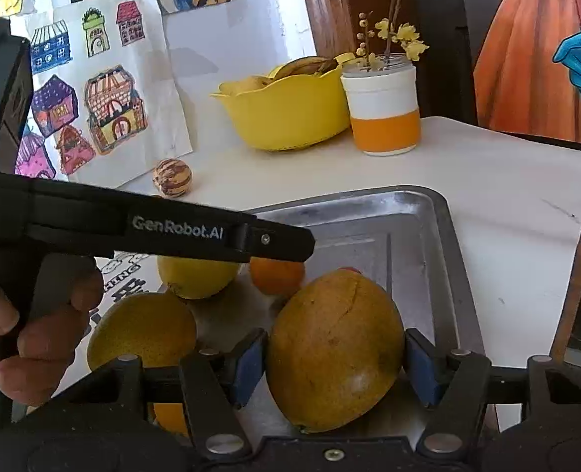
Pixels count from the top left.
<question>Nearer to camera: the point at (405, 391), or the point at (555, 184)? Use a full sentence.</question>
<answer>Weighing the point at (405, 391) against the point at (555, 184) for camera distance, the nearer is the point at (405, 391).</answer>
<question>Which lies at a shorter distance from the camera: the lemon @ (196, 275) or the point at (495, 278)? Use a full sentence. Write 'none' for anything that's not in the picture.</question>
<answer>Looking at the lemon @ (196, 275) and the point at (495, 278), what sits nearer the lens is the point at (495, 278).</answer>
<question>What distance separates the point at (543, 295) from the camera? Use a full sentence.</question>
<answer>The photo places the point at (543, 295) at a depth of 17.0 cm.</answer>
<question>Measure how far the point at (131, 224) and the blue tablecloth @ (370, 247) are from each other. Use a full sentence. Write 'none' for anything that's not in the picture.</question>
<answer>none</answer>
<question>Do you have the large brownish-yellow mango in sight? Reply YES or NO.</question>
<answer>YES.</answer>
